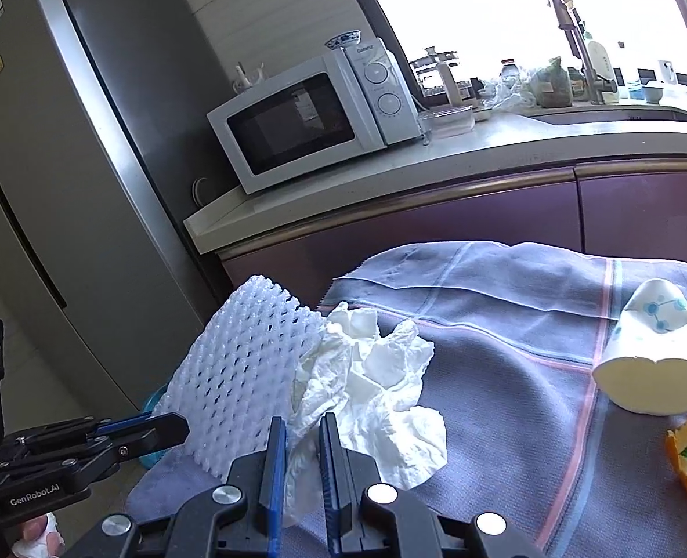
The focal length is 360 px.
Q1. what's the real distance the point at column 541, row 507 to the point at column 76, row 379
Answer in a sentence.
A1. In the real scene, the point at column 541, row 507 and the point at column 76, row 379 are separated by 57.3 inches, point to point.

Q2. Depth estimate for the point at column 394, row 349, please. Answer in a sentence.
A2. By my estimate, the point at column 394, row 349 is 5.8 inches from the camera.

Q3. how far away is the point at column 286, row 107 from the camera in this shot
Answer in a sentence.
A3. In this image, the depth of the point at column 286, row 107 is roughly 29.3 inches.

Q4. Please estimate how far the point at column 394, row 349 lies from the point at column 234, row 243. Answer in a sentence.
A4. As the crow flies, the point at column 394, row 349 to the point at column 234, row 243 is 24.8 inches.

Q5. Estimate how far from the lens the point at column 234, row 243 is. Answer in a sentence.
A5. By my estimate, the point at column 234, row 243 is 28.3 inches from the camera.

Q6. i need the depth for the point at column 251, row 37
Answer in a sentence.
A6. The distance from the camera to the point at column 251, row 37 is 38.4 inches.

